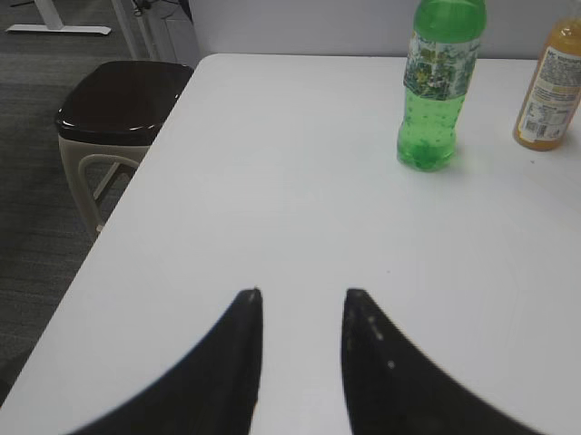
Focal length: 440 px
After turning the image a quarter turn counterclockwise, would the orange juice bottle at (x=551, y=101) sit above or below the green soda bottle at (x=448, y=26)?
Above.
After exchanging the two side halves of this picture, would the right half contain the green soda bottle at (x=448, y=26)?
No.
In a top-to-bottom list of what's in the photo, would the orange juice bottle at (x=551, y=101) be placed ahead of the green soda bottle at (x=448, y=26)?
No.
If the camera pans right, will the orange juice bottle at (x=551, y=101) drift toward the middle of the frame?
Yes.
